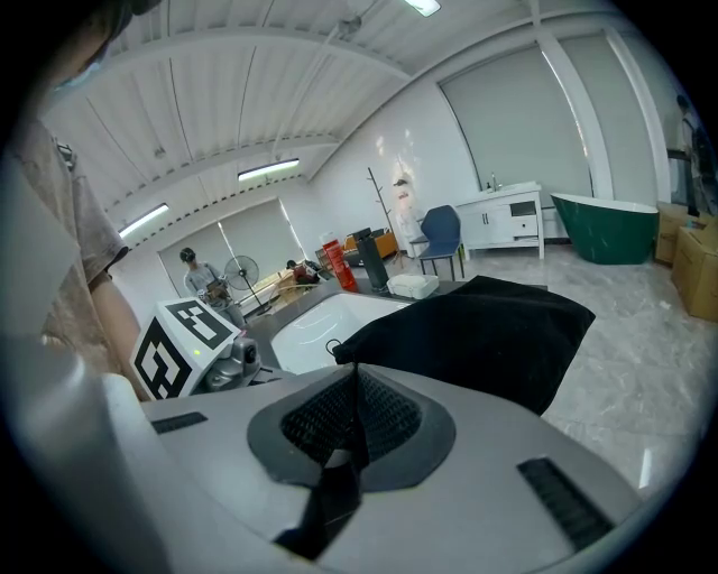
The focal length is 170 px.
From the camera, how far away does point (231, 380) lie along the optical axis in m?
0.106

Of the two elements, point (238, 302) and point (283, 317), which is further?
point (238, 302)

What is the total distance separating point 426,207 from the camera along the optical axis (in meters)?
2.651

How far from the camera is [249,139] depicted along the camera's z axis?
6.280 feet

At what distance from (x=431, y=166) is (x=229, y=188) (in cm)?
427.5

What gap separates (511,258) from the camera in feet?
5.366

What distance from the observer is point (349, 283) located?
63.6 cm

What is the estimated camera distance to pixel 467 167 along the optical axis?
1.897 meters

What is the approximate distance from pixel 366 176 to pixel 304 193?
232.8cm

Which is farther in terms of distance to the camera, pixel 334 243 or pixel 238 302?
pixel 238 302

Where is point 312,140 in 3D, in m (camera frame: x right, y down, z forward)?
(-0.900, -2.816, 2.695)

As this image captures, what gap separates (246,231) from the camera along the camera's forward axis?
13.017ft

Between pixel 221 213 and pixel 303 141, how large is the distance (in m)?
2.784

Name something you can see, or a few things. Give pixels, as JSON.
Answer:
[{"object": "cloth bag", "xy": [482, 336]}]

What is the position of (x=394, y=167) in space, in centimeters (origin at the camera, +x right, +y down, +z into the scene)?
(65.0, -208.7, 266.9)

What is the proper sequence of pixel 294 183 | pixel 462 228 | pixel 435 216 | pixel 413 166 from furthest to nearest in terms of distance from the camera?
pixel 294 183
pixel 413 166
pixel 462 228
pixel 435 216

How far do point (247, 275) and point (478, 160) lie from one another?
534.0cm

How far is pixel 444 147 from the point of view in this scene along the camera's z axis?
194.6cm
